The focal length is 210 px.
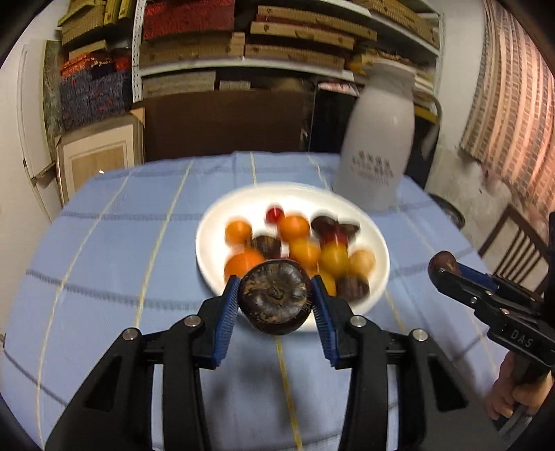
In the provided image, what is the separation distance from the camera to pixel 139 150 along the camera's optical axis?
862 millimetres

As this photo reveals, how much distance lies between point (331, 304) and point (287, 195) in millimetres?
293

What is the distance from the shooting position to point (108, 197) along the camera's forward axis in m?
0.36

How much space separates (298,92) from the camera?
0.95m

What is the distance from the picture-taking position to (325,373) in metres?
0.17

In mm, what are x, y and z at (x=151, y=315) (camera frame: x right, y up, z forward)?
(-140, -100, 200)

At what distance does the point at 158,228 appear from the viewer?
31.1cm

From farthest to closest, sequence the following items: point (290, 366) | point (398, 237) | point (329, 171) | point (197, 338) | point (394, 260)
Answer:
point (329, 171) → point (398, 237) → point (394, 260) → point (290, 366) → point (197, 338)

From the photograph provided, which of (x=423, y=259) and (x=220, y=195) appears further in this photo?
(x=220, y=195)

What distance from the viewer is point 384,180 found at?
1.161ft

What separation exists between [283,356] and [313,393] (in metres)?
0.05

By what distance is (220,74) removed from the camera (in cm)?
86.3

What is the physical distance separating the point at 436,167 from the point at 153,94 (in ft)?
6.28

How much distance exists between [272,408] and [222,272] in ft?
0.53

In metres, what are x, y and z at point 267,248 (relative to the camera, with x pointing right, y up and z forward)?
(-0.009, -0.024, 0.261)

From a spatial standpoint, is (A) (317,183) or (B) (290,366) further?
(A) (317,183)

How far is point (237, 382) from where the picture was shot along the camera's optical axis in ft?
0.53

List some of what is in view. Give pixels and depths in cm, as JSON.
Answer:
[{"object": "oval white plate", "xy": [208, 243], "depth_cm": 26.4}, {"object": "counter", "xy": [104, 243], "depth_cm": 26.8}]
